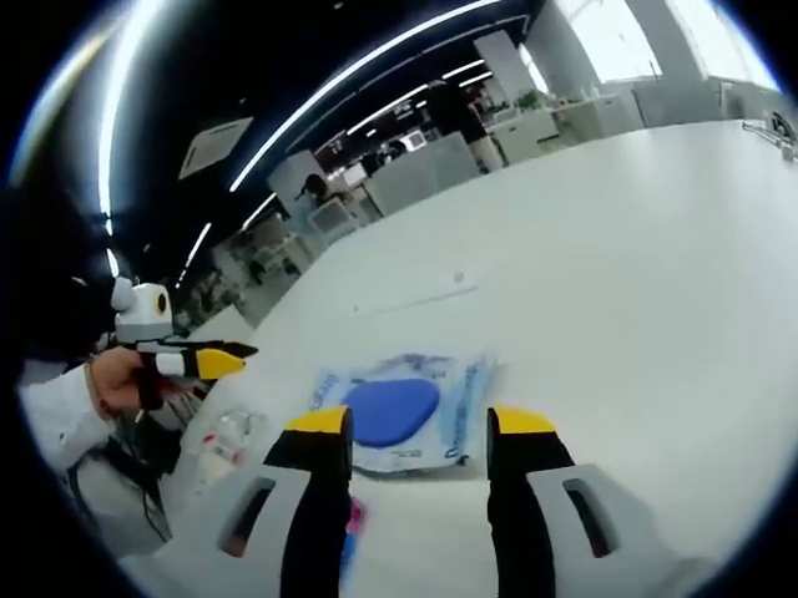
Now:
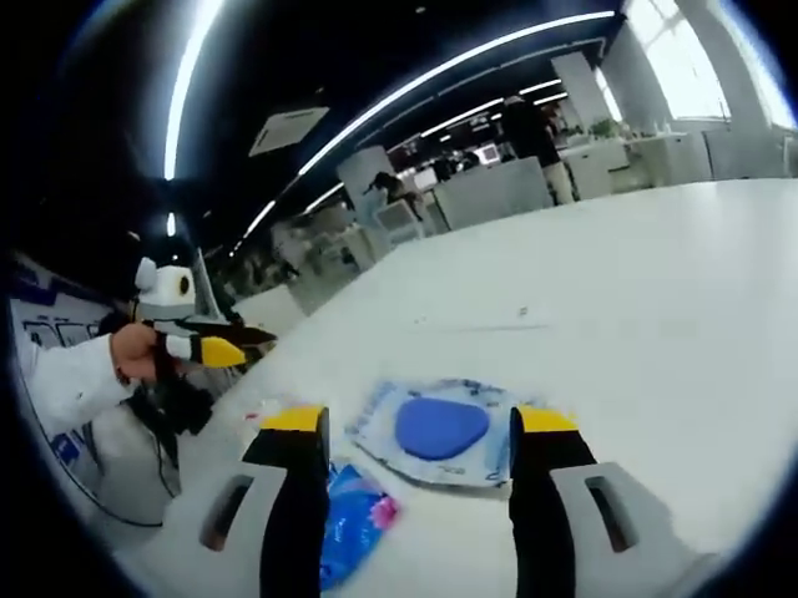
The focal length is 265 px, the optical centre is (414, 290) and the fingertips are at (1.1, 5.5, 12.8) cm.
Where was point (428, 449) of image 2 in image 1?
[379, 435]
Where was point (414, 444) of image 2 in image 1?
[365, 433]
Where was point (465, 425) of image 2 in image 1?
[414, 402]
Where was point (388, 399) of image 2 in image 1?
[332, 392]
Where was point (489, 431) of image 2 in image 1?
[440, 404]
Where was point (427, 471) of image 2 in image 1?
[381, 460]
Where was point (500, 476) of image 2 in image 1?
[459, 451]
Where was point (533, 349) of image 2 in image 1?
[473, 310]
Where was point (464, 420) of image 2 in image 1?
[412, 397]
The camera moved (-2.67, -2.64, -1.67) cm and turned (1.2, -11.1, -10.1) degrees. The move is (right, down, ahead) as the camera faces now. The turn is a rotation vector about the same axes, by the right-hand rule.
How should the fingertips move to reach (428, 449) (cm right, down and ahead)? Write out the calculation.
Same point in image 1: (379, 435)
Lens distortion: too large to triangulate
Depth ≈ 22.3 cm
Right of the camera ≈ 1.4 cm
Down from the camera ≈ 15.5 cm
From the fingertips = (right, down, depth) - fingertips = (1.4, 15.5, 22.3) - (1.1, 5.5, 12.8) = (0.3, 10.0, 9.5) cm
Between the fingers? no
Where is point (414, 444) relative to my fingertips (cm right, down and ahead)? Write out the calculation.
Same point in image 1: (365, 433)
Lens distortion: too large to triangulate
Depth ≈ 23.5 cm
Right of the camera ≈ 0.0 cm
Down from the camera ≈ 15.6 cm
From the fingertips = (right, down, depth) - fingertips = (0.0, 15.6, 23.5) - (1.1, 5.5, 12.8) = (-1.1, 10.1, 10.7) cm
Between the fingers? no
